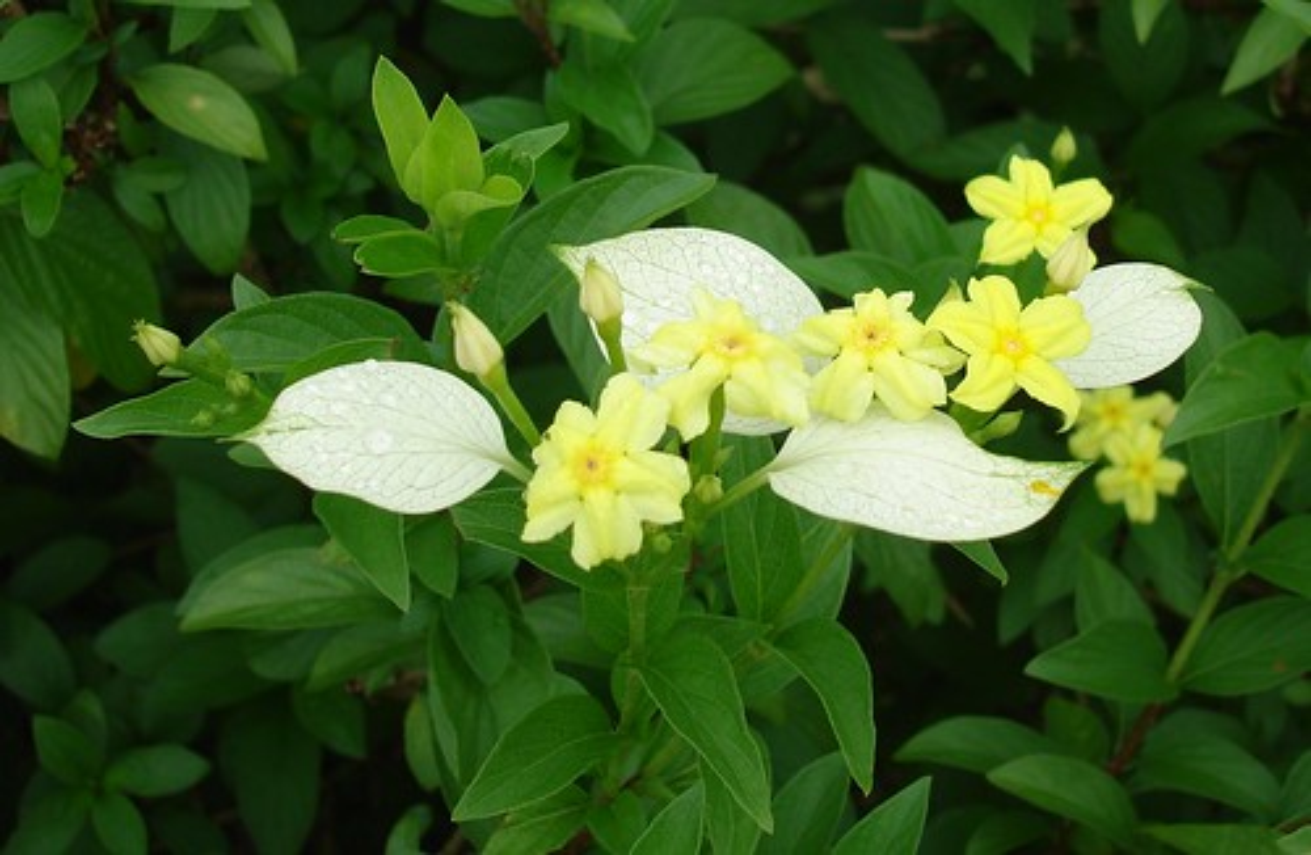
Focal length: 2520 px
How long is the flower cluster at (780, 378) from one end to the other in mm? Return JSON. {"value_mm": 124}
From this photo, how wide is the yellow flower corolla tube at (606, 476) in mm? Return JSON. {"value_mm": 22}
What distance separates the white leaf-like bract at (913, 478) from the yellow flower corolla tube at (606, 476) in mm? Return JSON. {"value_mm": 41}
The green leaf at (570, 224) — depth in mm? Return JSON. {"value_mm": 376}
